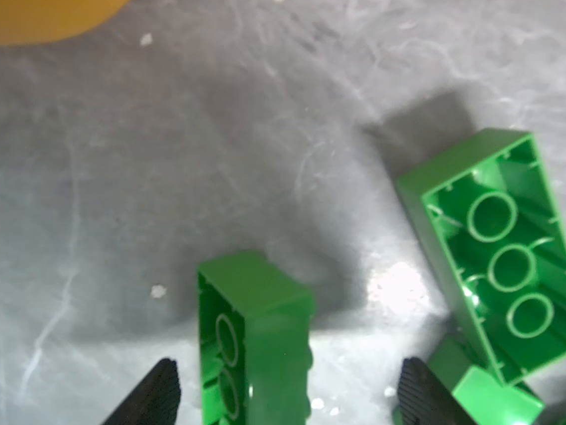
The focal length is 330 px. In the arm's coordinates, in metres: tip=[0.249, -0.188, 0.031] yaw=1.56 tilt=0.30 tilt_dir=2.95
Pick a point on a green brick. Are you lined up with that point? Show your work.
Green brick: pixel (247, 299)
Spot straight below the gripper: (291, 381)
Gap right in the image ≈ -0.011 m
Gap up in the image ≈ 0.027 m
Image right, in the arm's axes = (cos(yaw), sin(yaw)) = (cos(1.56), sin(1.56)) = (0.011, 1.000)
Image up, in the arm's axes = (-sin(yaw), cos(yaw)) = (-1.000, 0.011)
Move = gap right × image right + gap up × image up = -0.011 × (0.011, 1.000) + 0.027 × (-1.000, 0.011) = (-0.027, -0.011) m
Goal = tip + move = (0.249, -0.188) + (-0.027, -0.011) = (0.222, -0.199) m
Distance to move = √((-0.027)² + (-0.011)²) = 0.029 m
Lined up (within 0.02 m)? 0.029 ≥ 0.02, so no
